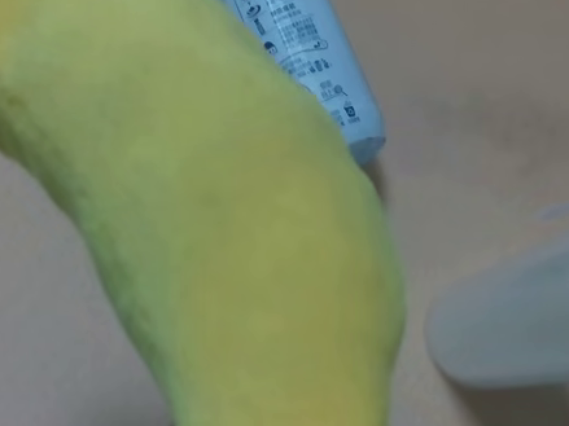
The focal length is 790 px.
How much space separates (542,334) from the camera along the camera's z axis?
259mm

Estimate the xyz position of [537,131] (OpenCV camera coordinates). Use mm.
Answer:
(116, -37, 376)

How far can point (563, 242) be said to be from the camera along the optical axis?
0.250 metres

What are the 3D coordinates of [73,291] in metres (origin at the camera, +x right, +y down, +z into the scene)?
(-0.089, 0.033, 0.327)

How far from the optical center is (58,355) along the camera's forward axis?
1.047ft

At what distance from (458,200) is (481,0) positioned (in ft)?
0.332

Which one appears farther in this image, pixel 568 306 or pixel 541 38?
pixel 541 38

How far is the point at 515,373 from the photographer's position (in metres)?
0.298

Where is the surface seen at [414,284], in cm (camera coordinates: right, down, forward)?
(5.6, 3.1, 34.8)

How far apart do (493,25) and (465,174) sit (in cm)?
7.7

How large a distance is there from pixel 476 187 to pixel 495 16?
0.087 meters

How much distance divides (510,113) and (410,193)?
6.3 cm

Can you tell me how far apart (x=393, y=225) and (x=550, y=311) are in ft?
0.369

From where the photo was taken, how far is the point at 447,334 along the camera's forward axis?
0.330m

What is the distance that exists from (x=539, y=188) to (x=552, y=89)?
1.95 inches

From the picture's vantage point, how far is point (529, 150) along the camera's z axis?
372 mm

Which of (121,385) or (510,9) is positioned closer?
(121,385)

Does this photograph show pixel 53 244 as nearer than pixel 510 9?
Yes

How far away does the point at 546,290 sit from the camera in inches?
9.89

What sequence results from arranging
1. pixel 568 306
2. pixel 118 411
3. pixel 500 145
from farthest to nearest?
pixel 500 145 → pixel 118 411 → pixel 568 306

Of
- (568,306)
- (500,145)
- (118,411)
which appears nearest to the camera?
(568,306)

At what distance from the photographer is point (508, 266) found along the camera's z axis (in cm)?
29.6

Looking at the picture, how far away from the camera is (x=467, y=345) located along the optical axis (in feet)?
1.042
